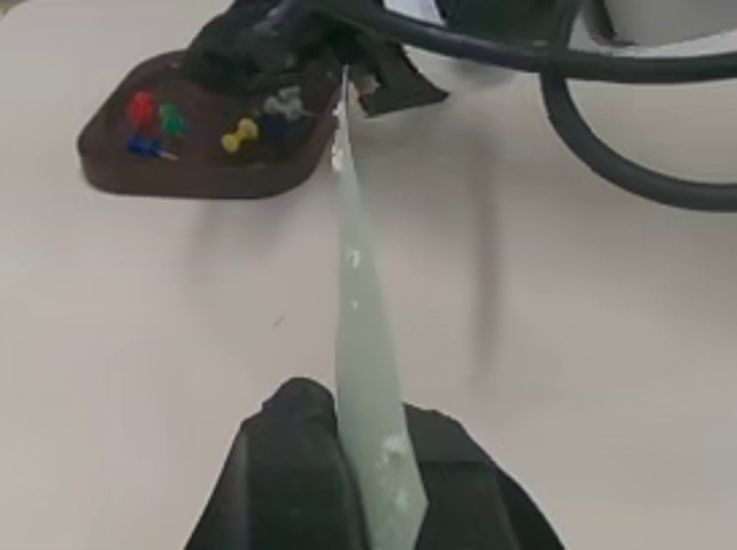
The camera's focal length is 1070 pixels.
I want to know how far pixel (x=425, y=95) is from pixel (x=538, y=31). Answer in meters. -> That's roughly 0.086 meters.
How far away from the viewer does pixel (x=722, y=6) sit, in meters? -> About 0.272 meters from the camera.
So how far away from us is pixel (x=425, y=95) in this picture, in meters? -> That's 0.360 meters.
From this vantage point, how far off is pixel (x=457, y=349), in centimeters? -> I'd estimate 33.1 centimeters.
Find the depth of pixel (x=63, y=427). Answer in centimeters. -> 31.7 centimeters, roughly.
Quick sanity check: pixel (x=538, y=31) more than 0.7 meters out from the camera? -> nope
